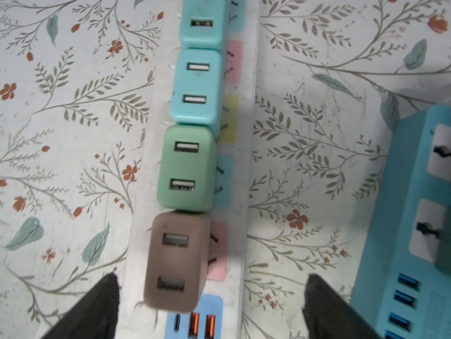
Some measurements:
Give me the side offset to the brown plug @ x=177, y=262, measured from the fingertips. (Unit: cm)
For the brown plug @ x=177, y=262: 1.5 centimeters left.
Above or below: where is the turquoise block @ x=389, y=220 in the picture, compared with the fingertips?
In the picture, the turquoise block @ x=389, y=220 is above the fingertips.
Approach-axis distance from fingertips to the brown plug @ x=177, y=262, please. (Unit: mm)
Something like 14 millimeters.
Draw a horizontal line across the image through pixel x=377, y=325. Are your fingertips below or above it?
The fingertips appear above pixel x=377, y=325 in the image.
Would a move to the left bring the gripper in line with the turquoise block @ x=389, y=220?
no
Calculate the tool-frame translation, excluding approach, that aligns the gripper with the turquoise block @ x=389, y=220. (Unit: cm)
You'd move 12.1 centimeters right and 2.1 centimeters down.
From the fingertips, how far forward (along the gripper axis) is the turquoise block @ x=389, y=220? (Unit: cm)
About 5.8 centimeters.
